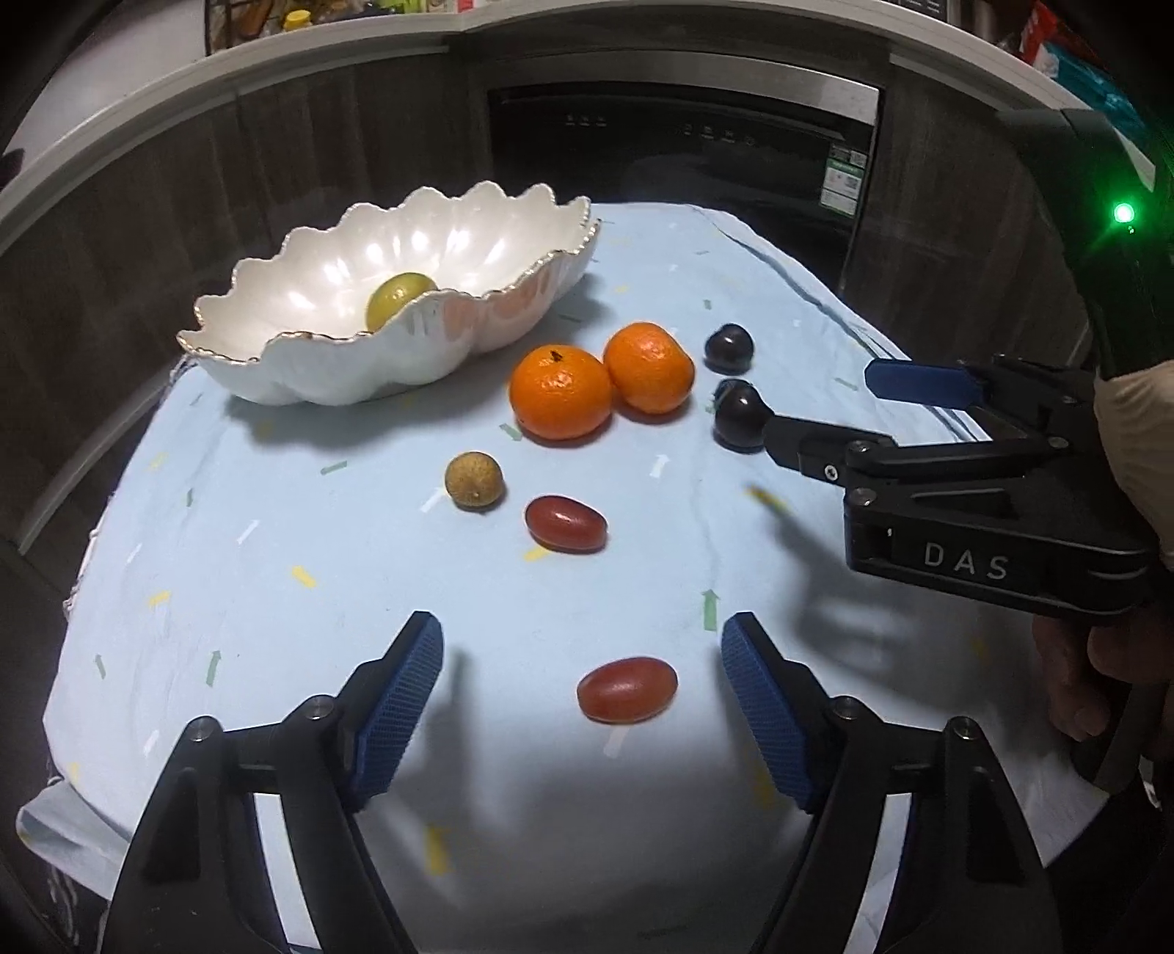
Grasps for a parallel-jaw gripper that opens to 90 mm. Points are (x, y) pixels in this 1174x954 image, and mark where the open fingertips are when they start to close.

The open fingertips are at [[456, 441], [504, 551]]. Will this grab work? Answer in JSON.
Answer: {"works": false, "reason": "blocked"}

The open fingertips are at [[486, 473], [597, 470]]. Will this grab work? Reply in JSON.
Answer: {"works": false, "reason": "finger_hits_object"}

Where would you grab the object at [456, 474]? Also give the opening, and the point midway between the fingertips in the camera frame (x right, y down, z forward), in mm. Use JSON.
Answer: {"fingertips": [[424, 487], [532, 486]], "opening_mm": 45, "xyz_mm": [-41, -5, 178]}

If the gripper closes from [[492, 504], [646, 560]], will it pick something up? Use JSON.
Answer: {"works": false, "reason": "blocked"}

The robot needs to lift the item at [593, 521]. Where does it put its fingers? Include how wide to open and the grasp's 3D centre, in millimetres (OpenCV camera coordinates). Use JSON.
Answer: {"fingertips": [[555, 575], [575, 492]], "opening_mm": 38, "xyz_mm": [-5, 12, 165]}

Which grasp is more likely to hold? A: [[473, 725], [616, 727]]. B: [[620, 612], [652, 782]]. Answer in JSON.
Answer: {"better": "B", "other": "finger_hits_object"}

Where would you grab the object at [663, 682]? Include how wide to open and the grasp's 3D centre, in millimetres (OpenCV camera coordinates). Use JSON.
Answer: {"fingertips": [[619, 636], [639, 758]], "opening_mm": 40, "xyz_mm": [15, 59, 126]}

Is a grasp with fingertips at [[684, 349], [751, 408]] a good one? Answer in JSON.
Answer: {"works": false, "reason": "slips"}

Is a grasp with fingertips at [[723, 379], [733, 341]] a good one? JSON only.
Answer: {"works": true}

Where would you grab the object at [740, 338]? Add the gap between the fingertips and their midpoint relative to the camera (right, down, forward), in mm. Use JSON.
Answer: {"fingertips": [[685, 349], [770, 370]], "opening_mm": 50, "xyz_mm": [84, -79, 234]}

